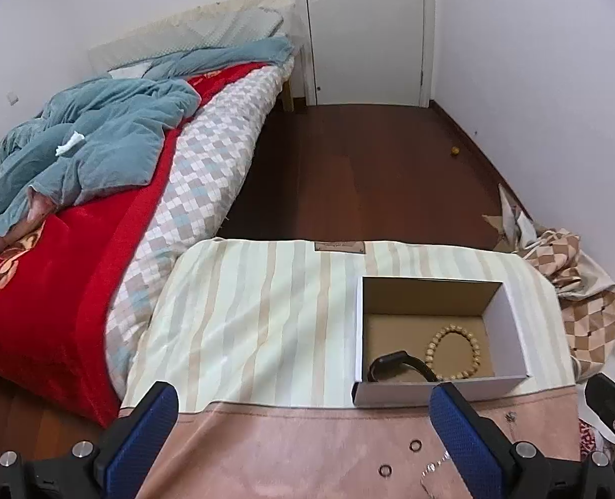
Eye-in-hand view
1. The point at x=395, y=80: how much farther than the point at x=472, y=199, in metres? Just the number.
0.71
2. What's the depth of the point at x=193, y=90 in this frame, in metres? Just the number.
0.84
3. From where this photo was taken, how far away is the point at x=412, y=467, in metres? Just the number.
0.24
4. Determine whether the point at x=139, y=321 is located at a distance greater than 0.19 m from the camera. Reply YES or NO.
YES
